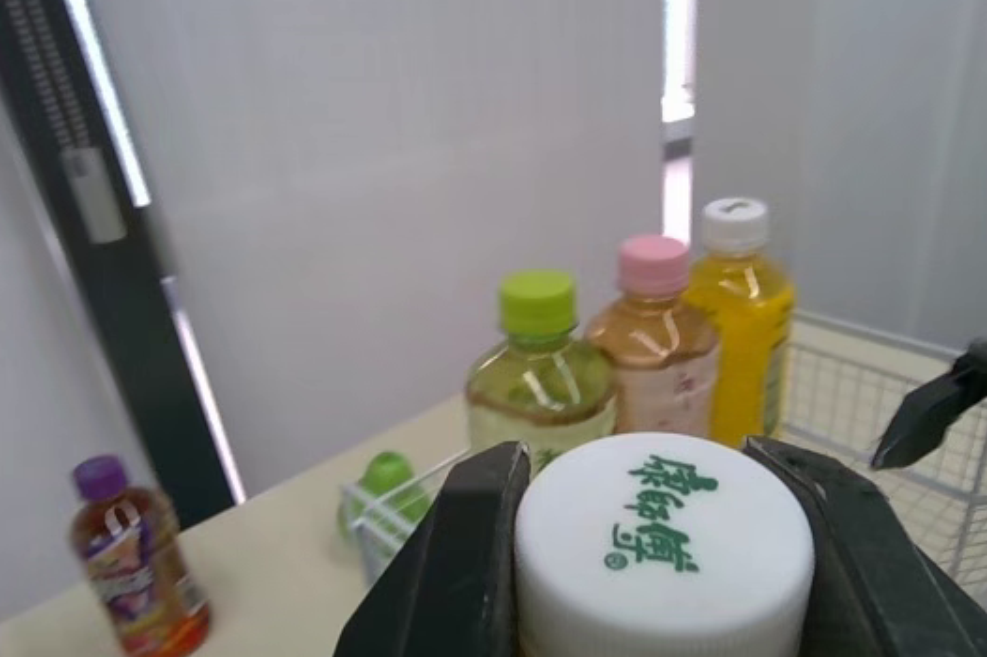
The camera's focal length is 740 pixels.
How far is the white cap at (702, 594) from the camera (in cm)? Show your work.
Real span: about 2.8 cm
Endpoints: (518, 594), (807, 594)
Span in pixels = 807 - 518 = 289 px
Depth = focal length * real span / span in pixels = 740 * 2.8 / 289 = 7.2 cm
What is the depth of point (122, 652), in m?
0.524
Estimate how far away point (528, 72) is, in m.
0.850
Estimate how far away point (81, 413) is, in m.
0.689
